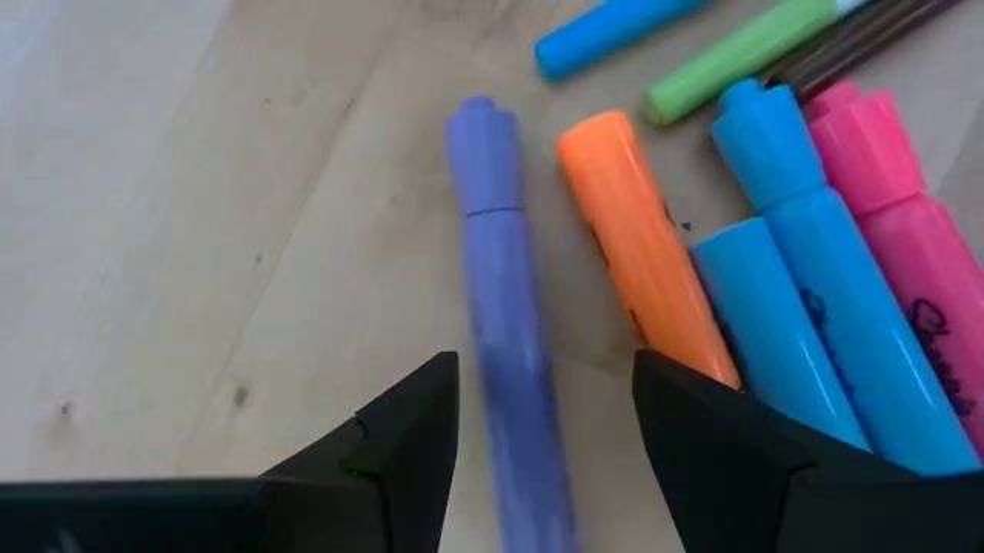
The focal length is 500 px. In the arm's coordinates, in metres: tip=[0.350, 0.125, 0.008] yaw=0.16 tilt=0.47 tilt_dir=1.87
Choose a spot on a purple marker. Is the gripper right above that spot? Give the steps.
Purple marker: pixel (508, 354)
Spot straight below the gripper: (541, 367)
Error right in the image ≈ -0.008 m
Error up in the image ≈ 0.003 m
Image right, in the arm's axes = (cos(yaw), sin(yaw)) = (cos(0.16), sin(0.16)) = (0.987, 0.159)
Image up, in the arm's axes = (-sin(yaw), cos(yaw)) = (-0.159, 0.987)
Move = error right × image right + error up × image up = -0.008 × (0.987, 0.159) + 0.003 × (-0.159, 0.987) = (-0.008, 0.002) m
Goal = tip + move = (0.350, 0.125) + (-0.008, 0.002) = (0.342, 0.127) m
Length of the move = √((-0.008)² + 0.002²) = 0.008 m
Lined up (within 0.02 m)? 0.008 < 0.02, so yes
